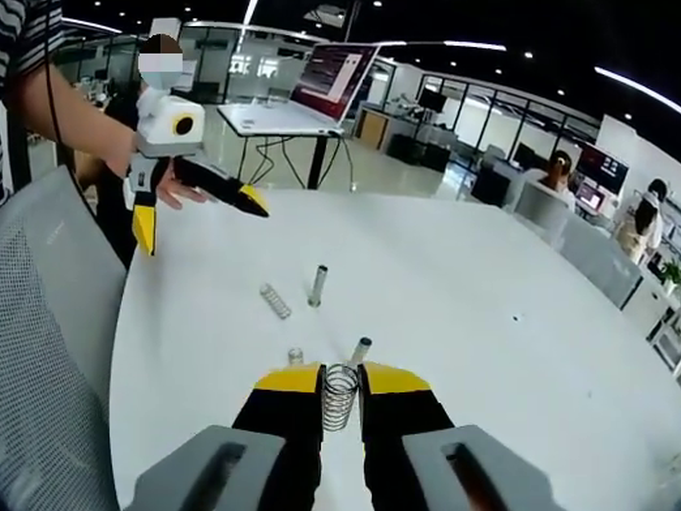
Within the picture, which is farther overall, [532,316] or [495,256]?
[495,256]

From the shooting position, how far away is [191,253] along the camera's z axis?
38.1cm

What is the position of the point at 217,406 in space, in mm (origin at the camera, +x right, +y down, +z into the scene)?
(-111, 138, 207)

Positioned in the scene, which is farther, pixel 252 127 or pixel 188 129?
pixel 252 127

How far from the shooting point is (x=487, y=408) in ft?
0.865

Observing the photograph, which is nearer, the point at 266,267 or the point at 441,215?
the point at 266,267

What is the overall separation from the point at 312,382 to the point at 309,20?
5.944 m

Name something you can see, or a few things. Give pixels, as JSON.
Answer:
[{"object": "mesh chair", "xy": [21, 346]}]

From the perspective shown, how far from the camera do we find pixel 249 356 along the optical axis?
0.874 ft

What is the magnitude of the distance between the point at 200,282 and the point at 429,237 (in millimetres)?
511

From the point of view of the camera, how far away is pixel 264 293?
35.0 cm

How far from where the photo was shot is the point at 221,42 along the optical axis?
12.269 ft

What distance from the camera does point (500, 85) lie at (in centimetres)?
411.8

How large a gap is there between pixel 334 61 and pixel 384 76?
17.838 feet

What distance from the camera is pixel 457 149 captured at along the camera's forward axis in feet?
15.844

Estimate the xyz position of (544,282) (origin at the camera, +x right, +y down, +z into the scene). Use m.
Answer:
(0.574, 0.075, 0.620)

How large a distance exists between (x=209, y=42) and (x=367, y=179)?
13.950 feet

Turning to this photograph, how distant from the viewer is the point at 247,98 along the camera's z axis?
4352mm
